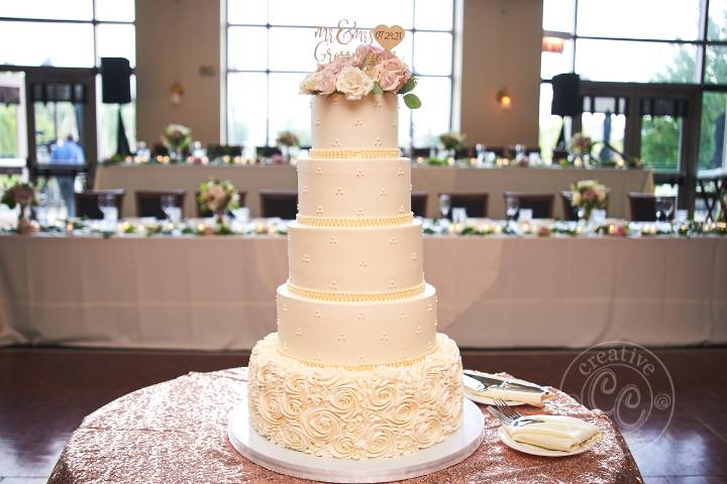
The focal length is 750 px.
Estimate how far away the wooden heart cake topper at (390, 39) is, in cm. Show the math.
Edge pixels: (372, 35), (404, 35)
Actual span ≈ 9.8 cm
Apparent span = 404 - 372 = 32 px
Depth = focal length · actual span / apparent span = 750 · 9.8 / 32 = 229.7 cm
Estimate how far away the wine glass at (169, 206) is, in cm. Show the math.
Edge pixels: (163, 194), (178, 221)
Actual span ≈ 22.2 cm
Apparent span = √((178 - 163)² + (221 - 194)²) = 31 px
Depth = focal length · actual span / apparent span = 750 · 22.2 / 31 = 537.1 cm
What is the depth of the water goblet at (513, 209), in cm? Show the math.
Edge pixels: (512, 194), (512, 220)
Actual span ≈ 19.3 cm
Apparent span = 220 - 194 = 26 px
Depth = focal length · actual span / apparent span = 750 · 19.3 / 26 = 556.7 cm
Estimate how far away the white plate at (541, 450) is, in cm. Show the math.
Edge pixels: (498, 433), (598, 440)
Actual span ≈ 29.5 cm
Apparent span = √((598 - 498)² + (440 - 433)²) = 100 px
Depth = focal length · actual span / apparent span = 750 · 29.5 / 100 = 221.2 cm
